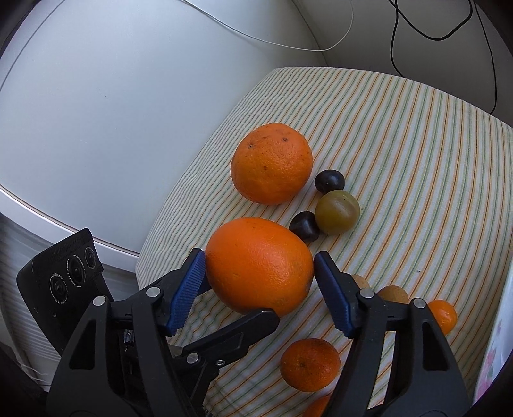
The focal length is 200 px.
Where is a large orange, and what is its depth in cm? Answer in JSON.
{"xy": [273, 161], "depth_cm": 14.2}
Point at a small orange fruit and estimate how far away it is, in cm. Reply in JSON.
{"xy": [310, 362], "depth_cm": 8.3}
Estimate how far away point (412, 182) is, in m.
0.118
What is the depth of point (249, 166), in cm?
14.8
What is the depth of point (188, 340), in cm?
16.6
